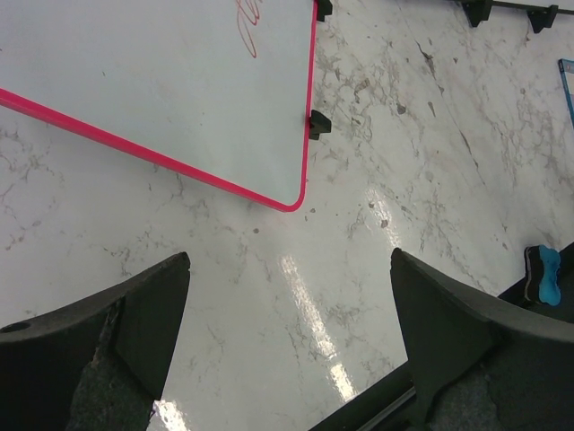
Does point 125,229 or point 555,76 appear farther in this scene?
point 555,76

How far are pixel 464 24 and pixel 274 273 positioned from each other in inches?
18.09

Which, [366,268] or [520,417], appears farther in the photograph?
[366,268]

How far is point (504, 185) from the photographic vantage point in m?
0.47

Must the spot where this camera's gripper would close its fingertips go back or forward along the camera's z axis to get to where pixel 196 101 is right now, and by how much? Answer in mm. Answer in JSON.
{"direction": "forward", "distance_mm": 90}

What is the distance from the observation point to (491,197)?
0.46m

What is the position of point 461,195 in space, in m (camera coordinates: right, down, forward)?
(0.212, -0.027, 0.438)

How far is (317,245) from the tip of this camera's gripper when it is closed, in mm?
210

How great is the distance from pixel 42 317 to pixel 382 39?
473 millimetres

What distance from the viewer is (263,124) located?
11.52 inches

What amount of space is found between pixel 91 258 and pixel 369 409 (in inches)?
11.57

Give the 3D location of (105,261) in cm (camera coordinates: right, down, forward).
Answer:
(-15.5, 3.7, 28.9)

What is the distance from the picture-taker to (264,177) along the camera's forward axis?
289mm

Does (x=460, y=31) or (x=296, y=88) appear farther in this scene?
(x=460, y=31)

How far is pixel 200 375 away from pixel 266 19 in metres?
0.31

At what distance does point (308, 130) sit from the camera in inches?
13.67

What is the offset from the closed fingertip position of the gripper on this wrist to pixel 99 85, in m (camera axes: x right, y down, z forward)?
(-0.102, -0.089, 0.038)

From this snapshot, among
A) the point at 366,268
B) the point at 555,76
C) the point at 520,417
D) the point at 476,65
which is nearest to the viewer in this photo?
the point at 520,417

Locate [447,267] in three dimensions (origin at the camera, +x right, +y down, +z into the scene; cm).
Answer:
(18.2, 5.8, 40.9)

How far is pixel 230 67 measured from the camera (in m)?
0.27

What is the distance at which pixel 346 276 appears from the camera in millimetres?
362

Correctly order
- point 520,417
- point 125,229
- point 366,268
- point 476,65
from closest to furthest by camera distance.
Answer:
point 520,417 < point 125,229 < point 366,268 < point 476,65

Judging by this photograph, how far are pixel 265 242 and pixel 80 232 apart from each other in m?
0.16

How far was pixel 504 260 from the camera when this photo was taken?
44.2cm

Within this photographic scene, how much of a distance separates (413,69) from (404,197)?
0.18 m

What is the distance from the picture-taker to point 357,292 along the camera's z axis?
362mm

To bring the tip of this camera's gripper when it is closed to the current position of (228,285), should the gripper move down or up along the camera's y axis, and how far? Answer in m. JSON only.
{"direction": "down", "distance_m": 0.043}
